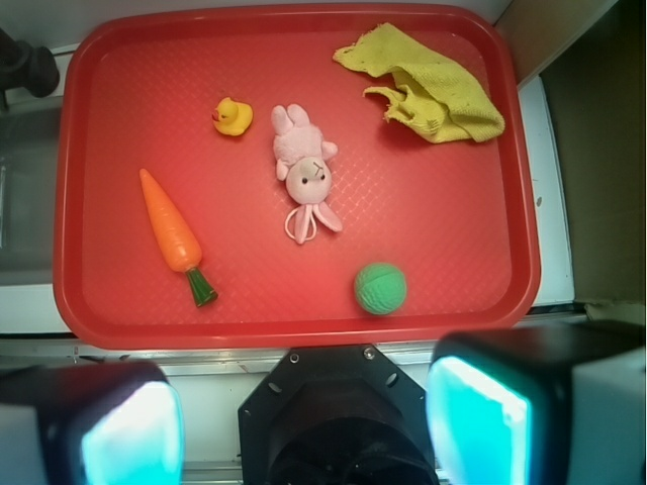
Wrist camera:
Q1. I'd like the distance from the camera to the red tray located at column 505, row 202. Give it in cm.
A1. 28.4 cm

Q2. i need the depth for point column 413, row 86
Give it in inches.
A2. 10.9 in

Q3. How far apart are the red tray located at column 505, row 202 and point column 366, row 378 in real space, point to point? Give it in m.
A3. 0.192 m

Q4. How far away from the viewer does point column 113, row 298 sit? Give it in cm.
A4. 27.6 cm

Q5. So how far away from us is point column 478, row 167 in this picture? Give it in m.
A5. 0.286 m

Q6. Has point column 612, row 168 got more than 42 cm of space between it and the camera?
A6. no

